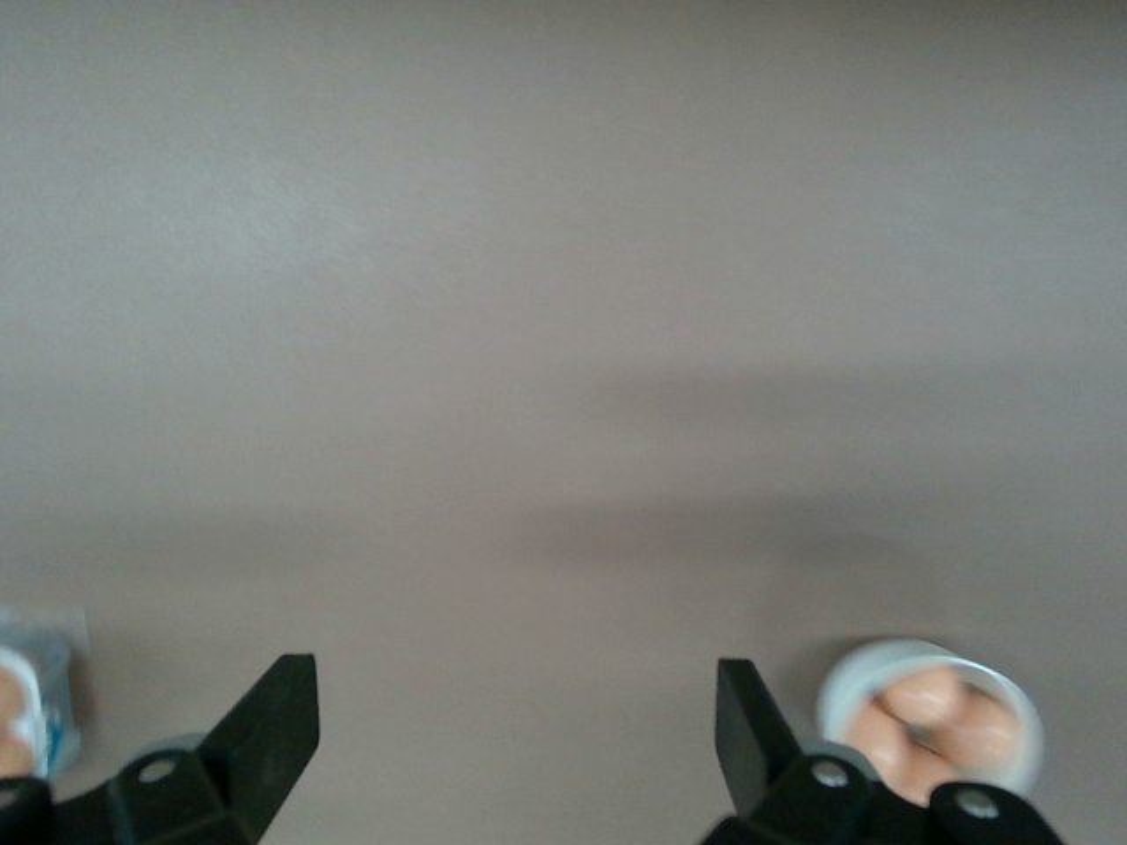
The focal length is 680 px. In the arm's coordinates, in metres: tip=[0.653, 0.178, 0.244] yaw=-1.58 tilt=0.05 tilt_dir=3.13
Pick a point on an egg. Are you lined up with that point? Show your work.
Egg: at (925, 696)
Spot straight below the gripper: (545, 459)
Error right in the image ≈ 0.214 m
Error up in the image ≈ -0.131 m
Image right, in the arm's axes = (cos(yaw), sin(yaw)) = (cos(-1.58), sin(-1.58)) = (-0.009, -1.000)
Image up, in the arm's axes = (-sin(yaw), cos(yaw)) = (1.000, -0.009)
Move = error right × image right + error up × image up = 0.214 × (-0.009, -1.000) + (-0.131) × (1.000, -0.009) = (-0.133, -0.213) m
New position = tip + move = (0.653, 0.178) + (-0.133, -0.213) = (0.520, -0.035) m
Distance to move = √((-0.133)² + (-0.213)²) = 0.251 m
Lined up (within 0.02 m)? 0.251 ≥ 0.02, so no
